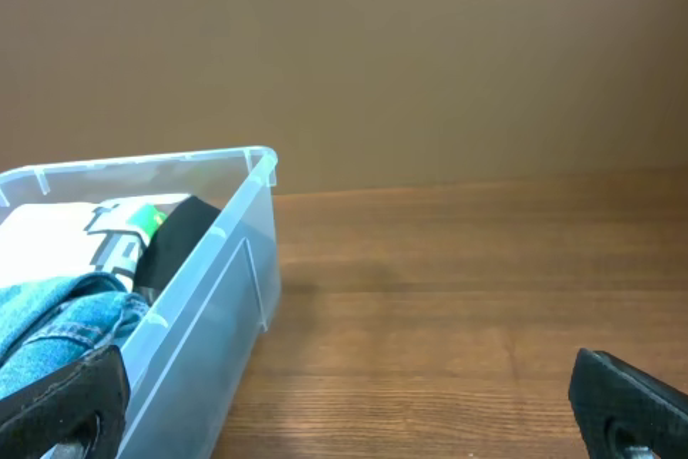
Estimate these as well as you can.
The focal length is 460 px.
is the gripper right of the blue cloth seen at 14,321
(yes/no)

Yes.

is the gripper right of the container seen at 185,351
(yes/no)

Yes.

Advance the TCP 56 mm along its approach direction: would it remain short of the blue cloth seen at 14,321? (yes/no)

Yes.

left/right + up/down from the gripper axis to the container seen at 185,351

Left 9.0 cm, down 9.6 cm.

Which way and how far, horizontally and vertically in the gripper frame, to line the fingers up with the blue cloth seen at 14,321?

Left 17.4 cm, down 7.9 cm.

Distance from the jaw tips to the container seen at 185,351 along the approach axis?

Approx. 10.9 cm.

